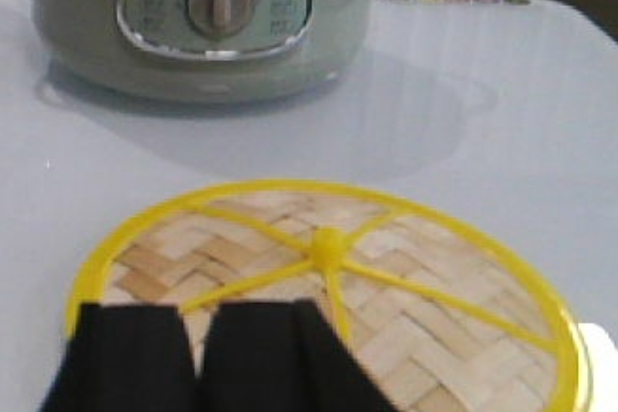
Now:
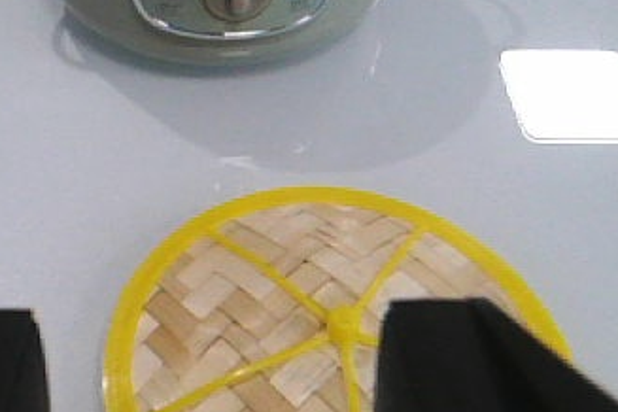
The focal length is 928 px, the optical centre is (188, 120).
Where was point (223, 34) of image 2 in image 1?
[205, 53]
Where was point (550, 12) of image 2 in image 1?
[522, 87]
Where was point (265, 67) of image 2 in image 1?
[245, 112]
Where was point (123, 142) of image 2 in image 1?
[100, 158]
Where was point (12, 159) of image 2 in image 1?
out of view
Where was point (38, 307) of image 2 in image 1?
[2, 271]
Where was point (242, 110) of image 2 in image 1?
[222, 140]
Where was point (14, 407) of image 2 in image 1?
on the gripper
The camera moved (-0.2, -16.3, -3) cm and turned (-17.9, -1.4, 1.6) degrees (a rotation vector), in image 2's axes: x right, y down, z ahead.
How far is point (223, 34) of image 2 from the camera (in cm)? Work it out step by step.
In image 1: (205, 53)
Lens distortion: small
Corrected for the turn = (205, 53) rotated by (17.9, 1.4, -1.6) degrees = (224, -256)
Parallax in y = -256 - 34 = -290 px
Pixels from centre = -256 - 120 = -376 px
Depth = (focal length * move down - pixels from centre * move ahead) / parallax = (928 * (-16.3) - (-376) * (-3)) / (-290) = (-15126.4 - 1128) / (-290) = -16254.4 / (-290) = 56.0 cm
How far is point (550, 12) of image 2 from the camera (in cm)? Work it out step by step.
In image 1: (522, 87)
Lens distortion: small
Corrected for the turn = (522, 87) rotated by (17.9, 1.4, -1.6) degrees = (565, -229)
Parallax in y = -229 - 12 = -241 px
Pixels from centre = -229 - 120 = -349 px
Depth = (focal length * move down - pixels from centre * move ahead) / parallax = (928 * (-16.3) - (-349) * (-3)) / (-241) = (-15126.4 - 1047) / (-241) = -16173.4 / (-241) = 67.1 cm
